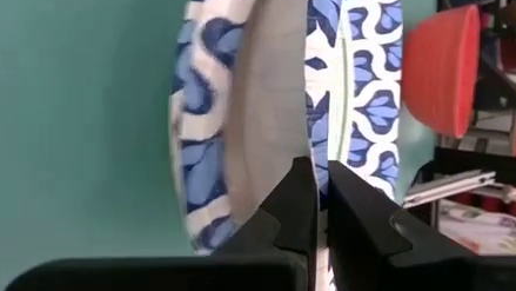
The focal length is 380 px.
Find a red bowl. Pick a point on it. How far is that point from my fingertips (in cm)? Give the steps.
Where the fingertips would meet: pixel (319, 180), depth ≈ 11.0 cm
Red bowl: pixel (441, 46), depth ≈ 39.0 cm
Forward = object depth - fingertip depth = 39.0 - 11.0 = 28.0 cm
Right of the fingertips ≈ 15.1 cm
Down from the fingertips ≈ -8.8 cm
Straight-line distance = sqrt(forward^2 + right^2 + down^2) = sqrt(28.0^2 + 15.1^2 + (-8.8)^2) = 33.0 cm
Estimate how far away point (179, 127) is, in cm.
10.3
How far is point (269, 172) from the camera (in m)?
0.112
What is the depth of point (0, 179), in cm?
10.8
